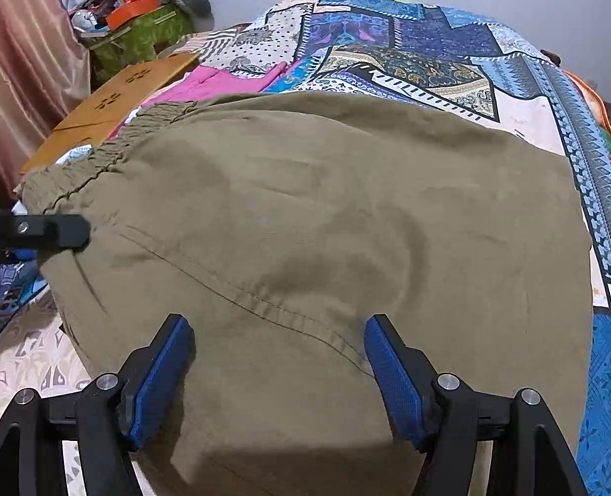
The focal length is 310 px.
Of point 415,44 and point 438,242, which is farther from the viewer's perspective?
point 415,44

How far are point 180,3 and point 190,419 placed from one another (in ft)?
5.97

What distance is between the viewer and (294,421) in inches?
3.45

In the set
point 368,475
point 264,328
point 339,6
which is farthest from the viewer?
point 339,6

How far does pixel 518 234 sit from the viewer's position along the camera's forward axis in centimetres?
14.6

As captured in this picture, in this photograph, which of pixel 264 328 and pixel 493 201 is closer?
pixel 264 328

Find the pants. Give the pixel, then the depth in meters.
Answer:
(334,224), 0.136 meters

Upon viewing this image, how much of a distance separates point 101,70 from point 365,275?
1.86 m

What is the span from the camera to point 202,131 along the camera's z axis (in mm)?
177

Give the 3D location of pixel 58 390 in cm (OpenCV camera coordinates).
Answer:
(-9.9, 6.0, 8.5)

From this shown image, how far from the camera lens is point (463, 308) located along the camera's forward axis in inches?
4.65

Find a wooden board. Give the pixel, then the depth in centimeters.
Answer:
[116, 110], 54.7 centimeters

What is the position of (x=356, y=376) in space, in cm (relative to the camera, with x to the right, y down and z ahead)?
(1.8, 4.4, 9.9)

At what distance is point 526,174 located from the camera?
17.4 cm

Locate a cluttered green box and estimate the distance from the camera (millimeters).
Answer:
(136, 36), 1043 millimeters

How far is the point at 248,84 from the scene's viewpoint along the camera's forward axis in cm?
47.4

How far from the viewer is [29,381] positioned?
86 mm

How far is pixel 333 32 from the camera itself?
1.686 feet

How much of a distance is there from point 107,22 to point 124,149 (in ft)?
4.98

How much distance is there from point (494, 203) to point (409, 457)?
0.15 metres
